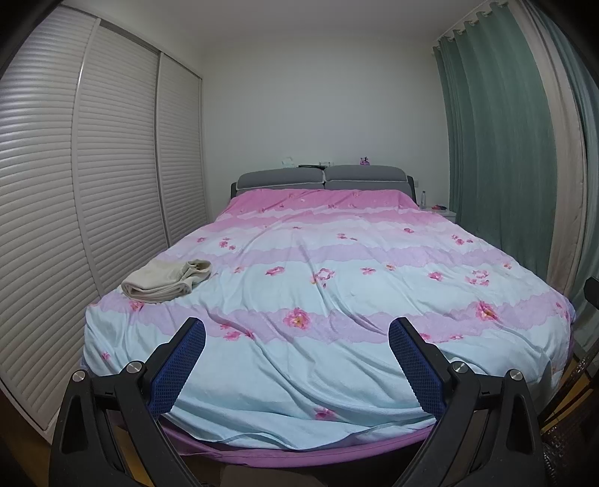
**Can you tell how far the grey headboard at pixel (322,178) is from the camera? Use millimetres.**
2205 millimetres.

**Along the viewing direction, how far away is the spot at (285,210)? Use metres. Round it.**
1.62 metres.

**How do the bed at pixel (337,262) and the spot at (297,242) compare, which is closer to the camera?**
The bed at pixel (337,262).

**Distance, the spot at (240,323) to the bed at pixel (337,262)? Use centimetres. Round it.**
40 centimetres.

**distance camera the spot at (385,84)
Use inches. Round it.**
77 inches.

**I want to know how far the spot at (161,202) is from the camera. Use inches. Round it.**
67 inches.

